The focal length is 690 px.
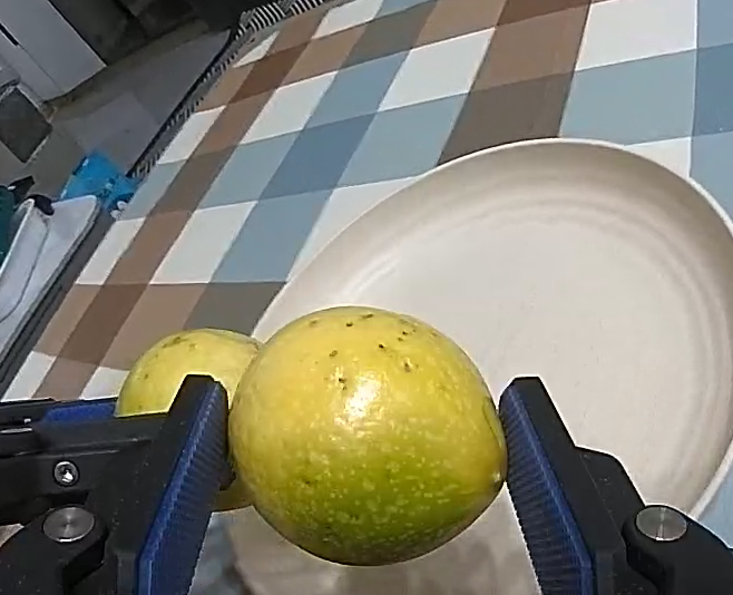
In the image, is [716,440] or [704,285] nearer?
[716,440]

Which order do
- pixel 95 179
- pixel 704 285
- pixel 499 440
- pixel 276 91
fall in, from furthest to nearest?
pixel 95 179 > pixel 276 91 > pixel 704 285 > pixel 499 440

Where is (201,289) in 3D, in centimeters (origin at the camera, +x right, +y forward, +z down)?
(-9.6, 39.0, -0.4)

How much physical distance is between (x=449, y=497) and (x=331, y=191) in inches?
11.35

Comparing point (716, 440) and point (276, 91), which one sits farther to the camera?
point (276, 91)

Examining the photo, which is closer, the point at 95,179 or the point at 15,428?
the point at 15,428

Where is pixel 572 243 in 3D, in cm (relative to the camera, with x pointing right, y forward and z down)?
(7.7, 24.7, -1.9)

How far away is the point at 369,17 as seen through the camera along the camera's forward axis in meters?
0.512

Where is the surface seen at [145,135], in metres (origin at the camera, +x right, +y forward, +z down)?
(-0.754, 2.200, -0.541)

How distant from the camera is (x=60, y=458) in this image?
0.436ft

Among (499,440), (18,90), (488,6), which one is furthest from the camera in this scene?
(18,90)

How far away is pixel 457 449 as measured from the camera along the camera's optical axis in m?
0.107

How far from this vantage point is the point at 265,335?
28.3 cm

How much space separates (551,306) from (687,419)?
0.070m

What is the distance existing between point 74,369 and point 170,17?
8.695 ft

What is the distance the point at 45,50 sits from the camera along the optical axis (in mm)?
3080

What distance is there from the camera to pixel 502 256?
26.5cm

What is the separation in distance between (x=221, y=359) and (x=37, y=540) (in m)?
0.090

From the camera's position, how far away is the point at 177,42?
2.669 meters

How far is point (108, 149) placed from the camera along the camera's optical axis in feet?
7.730

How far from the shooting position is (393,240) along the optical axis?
294mm

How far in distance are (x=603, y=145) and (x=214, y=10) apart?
2.442 meters
